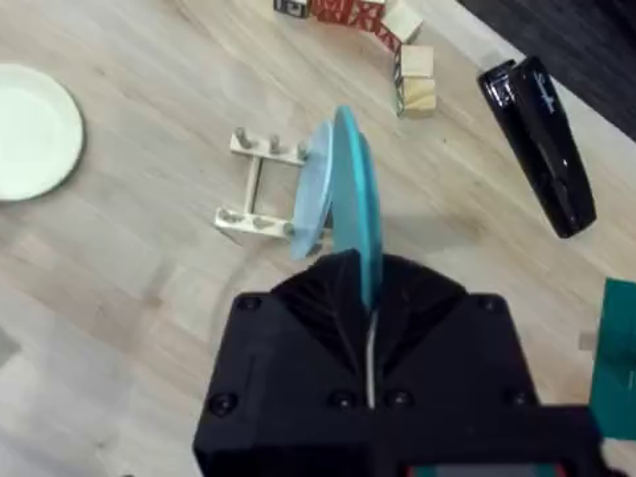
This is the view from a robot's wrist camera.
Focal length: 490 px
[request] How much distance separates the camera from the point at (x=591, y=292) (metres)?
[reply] 0.471 m.
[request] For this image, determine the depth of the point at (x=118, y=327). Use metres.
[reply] 0.444 m.
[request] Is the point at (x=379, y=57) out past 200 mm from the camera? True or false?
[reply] True.
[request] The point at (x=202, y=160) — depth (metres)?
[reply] 0.449 m.
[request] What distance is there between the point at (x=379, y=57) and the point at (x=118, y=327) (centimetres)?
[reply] 34.3 cm.
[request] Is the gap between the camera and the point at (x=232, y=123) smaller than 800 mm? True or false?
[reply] True.
